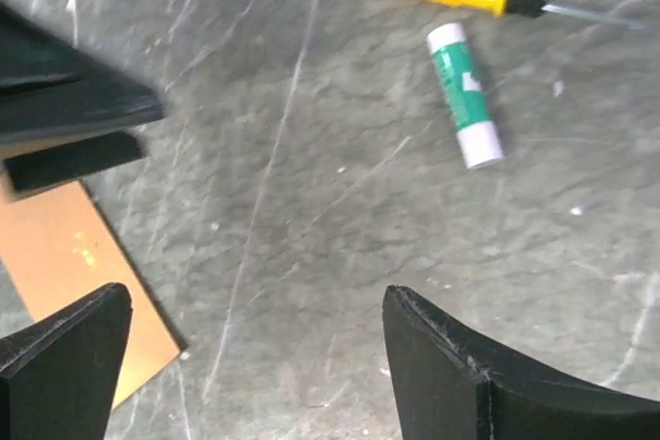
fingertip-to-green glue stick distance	8 in.
